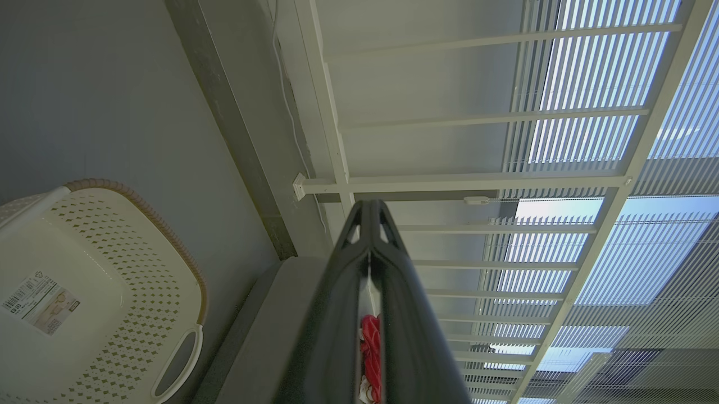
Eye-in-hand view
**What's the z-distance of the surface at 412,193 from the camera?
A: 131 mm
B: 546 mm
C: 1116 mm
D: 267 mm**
C: 1116 mm

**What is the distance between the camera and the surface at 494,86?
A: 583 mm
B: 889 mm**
B: 889 mm

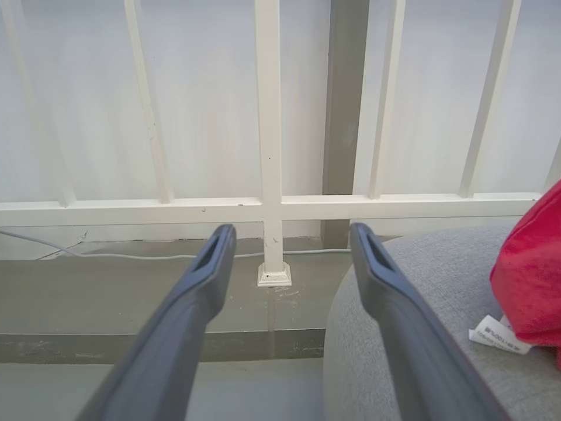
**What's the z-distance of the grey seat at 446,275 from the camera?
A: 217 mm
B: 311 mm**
A: 217 mm

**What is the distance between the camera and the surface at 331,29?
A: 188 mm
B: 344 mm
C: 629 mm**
C: 629 mm

